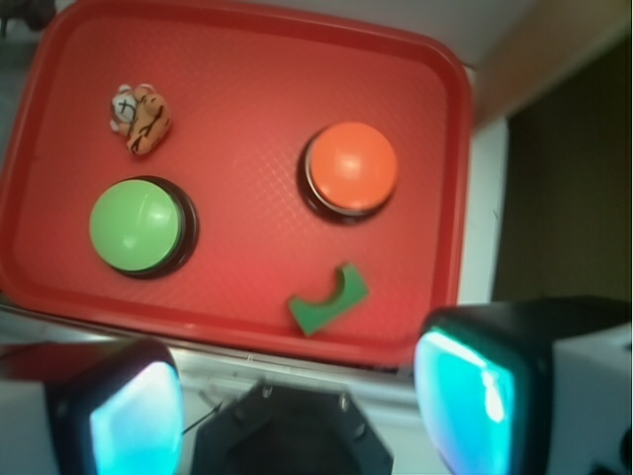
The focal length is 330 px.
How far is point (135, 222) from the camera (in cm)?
24.3
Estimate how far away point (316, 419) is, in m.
0.242
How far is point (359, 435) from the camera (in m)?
0.239
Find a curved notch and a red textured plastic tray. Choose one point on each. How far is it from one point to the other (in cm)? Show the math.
Curved notch: at (329, 300), depth ≈ 27.6 cm
Red textured plastic tray: at (248, 58), depth ≈ 29.3 cm
Offset across the image ≈ 22.9 cm
Depth offset = 29.3 - 27.6 = 1.7 cm
Total distance = √(offset across the image² + depth offset²) = √(22.9² + 1.7²) = 23.0 cm
